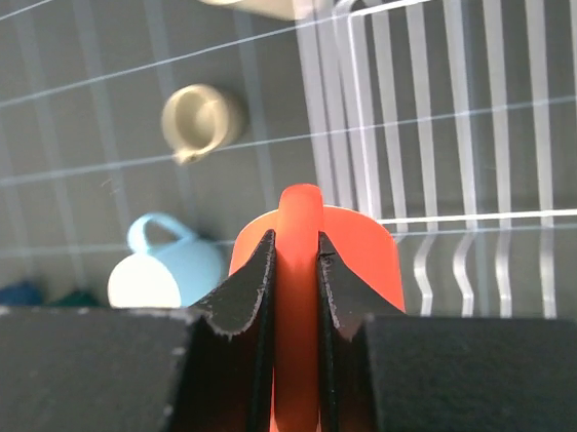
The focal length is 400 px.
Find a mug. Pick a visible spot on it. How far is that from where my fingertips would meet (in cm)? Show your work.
Where the fingertips would meet: pixel (296, 239), depth ~ 14.9 cm
Mug: pixel (174, 273), depth ~ 39.0 cm
Ahead = object depth - fingertip depth = 39.0 - 14.9 = 24.1 cm
Right of the fingertips ~ -12.4 cm
Down from the fingertips ~ 6.3 cm
Straight-line distance = sqrt(ahead**2 + right**2 + down**2) = sqrt(24.1**2 + (-12.4)**2 + 6.3**2) = 27.8 cm
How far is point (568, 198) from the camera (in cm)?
34.5
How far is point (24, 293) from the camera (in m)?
0.593
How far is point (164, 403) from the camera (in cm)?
3.3
